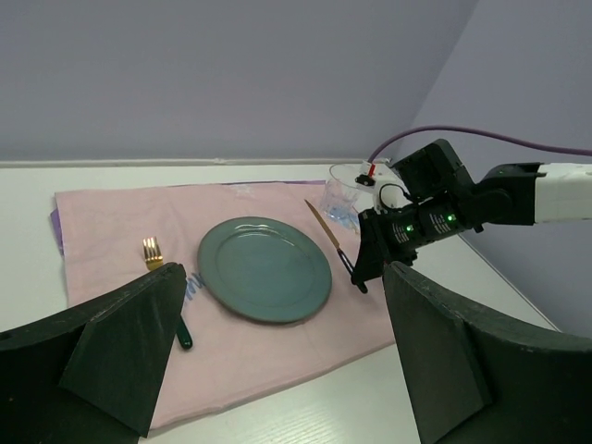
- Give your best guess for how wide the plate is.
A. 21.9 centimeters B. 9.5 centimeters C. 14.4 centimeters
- A.
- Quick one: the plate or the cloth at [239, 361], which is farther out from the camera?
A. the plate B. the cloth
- A.
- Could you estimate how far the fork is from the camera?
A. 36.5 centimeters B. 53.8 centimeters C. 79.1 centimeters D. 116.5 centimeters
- B.
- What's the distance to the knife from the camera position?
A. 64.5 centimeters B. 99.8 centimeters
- A.
